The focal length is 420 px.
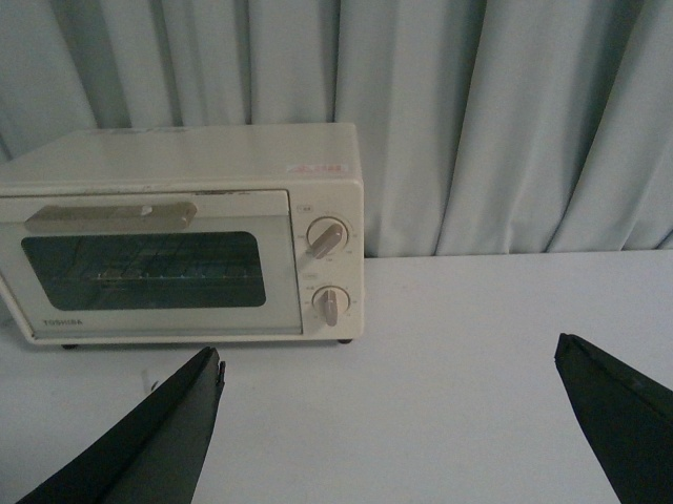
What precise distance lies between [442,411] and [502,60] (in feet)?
1.251

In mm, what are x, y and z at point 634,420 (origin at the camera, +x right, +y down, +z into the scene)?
(55, 30, 77)

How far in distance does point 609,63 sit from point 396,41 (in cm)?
25.6

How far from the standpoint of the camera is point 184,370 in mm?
88

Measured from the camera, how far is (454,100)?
508 mm

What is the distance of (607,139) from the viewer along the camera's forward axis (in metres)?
0.512

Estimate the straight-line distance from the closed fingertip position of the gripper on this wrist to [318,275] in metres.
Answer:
0.294

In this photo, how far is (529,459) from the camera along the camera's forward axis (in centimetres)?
35.2

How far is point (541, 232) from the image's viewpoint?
0.610 meters

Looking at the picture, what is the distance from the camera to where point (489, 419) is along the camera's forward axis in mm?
386

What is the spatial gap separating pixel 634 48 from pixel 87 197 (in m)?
0.578

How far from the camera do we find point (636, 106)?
48.8 centimetres

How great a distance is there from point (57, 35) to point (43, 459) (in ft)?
1.431

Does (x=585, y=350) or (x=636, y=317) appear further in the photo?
(x=636, y=317)

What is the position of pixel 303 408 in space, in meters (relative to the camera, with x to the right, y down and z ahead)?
(-0.032, 0.146, 0.400)

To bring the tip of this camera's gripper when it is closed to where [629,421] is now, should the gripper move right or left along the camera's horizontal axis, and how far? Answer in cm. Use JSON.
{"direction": "right", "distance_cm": 4.7}

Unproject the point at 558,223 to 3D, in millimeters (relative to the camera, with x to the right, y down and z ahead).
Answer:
(320, -49, 601)

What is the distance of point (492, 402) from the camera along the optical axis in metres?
0.401

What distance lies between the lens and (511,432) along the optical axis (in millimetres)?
375

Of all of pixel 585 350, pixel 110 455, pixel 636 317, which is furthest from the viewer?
pixel 636 317

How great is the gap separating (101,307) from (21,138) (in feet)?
0.864

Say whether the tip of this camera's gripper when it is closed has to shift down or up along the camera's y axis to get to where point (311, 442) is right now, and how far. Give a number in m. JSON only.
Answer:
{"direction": "down", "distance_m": 0.142}

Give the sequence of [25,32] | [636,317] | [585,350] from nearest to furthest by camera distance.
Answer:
[585,350] < [25,32] < [636,317]

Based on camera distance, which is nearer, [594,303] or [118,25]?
[118,25]

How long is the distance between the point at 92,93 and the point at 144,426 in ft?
1.841

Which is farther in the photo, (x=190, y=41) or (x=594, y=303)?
(x=594, y=303)

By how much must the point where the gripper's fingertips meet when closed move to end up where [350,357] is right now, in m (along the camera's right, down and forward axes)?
(0.007, 0.087, 0.355)
